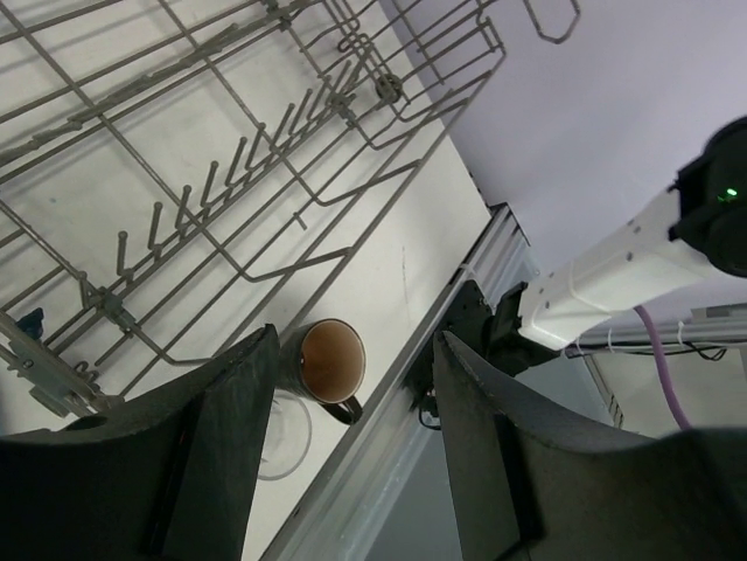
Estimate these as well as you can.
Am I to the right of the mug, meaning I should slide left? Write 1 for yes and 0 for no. 1
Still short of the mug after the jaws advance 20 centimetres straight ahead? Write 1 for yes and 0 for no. 0
